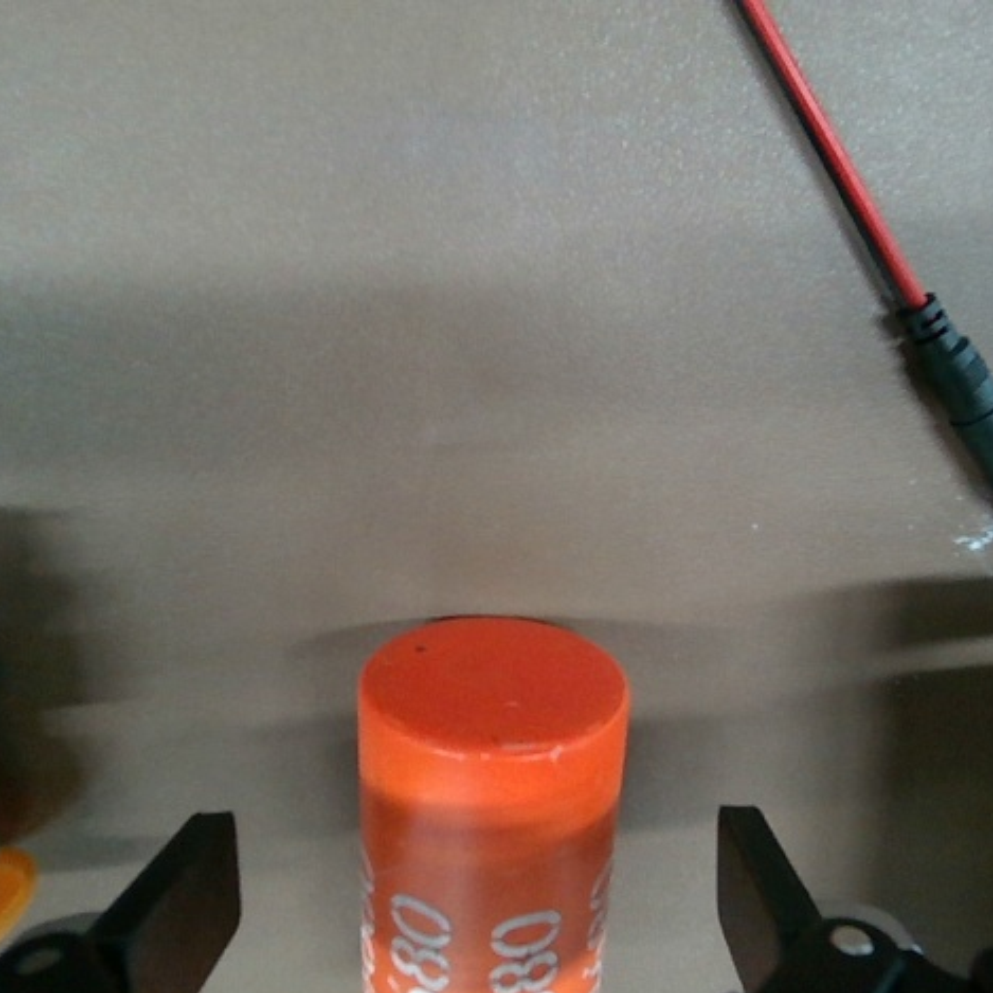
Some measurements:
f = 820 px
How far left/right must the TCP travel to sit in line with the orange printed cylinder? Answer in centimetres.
0.4 right
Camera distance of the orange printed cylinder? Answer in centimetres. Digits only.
12.2
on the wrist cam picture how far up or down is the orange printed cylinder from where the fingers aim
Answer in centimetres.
2.1 up
